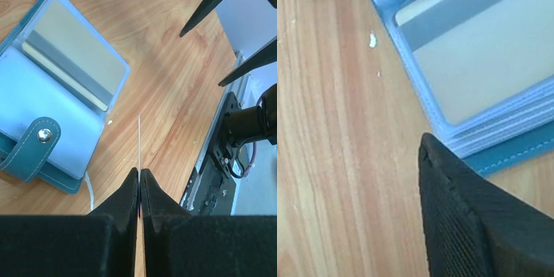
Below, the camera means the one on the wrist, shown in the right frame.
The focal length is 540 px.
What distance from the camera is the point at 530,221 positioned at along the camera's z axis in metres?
0.091

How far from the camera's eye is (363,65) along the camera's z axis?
24.6cm

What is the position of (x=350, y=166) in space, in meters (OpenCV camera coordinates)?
(-0.032, 0.013, 0.257)

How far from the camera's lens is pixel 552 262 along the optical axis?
0.065 meters

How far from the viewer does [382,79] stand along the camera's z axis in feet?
0.806

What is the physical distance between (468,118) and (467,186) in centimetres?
11.4

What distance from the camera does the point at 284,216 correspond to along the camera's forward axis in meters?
0.269

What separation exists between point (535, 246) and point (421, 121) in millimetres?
170

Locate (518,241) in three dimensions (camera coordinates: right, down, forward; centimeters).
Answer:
(1.4, 1.4, 8.0)

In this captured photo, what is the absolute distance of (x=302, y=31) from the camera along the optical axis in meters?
0.249

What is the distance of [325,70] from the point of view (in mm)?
250

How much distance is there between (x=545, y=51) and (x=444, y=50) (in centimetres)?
3.9

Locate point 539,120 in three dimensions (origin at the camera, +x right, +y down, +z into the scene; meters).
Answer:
(0.048, -0.008, 0.218)

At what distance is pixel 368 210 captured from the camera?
25.9 cm

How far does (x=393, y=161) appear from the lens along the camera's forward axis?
0.827ft
